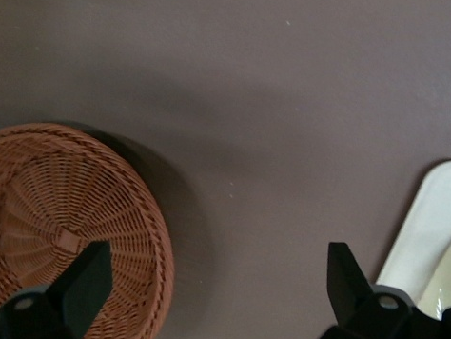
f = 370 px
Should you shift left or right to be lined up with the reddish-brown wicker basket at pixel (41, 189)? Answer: Left.
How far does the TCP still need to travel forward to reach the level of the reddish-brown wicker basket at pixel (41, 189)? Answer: 27.3 centimetres.
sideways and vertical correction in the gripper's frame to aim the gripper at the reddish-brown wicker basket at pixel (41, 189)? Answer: Left 23.8 centimetres; down 6.8 centimetres.
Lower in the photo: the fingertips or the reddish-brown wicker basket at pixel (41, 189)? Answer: The fingertips.
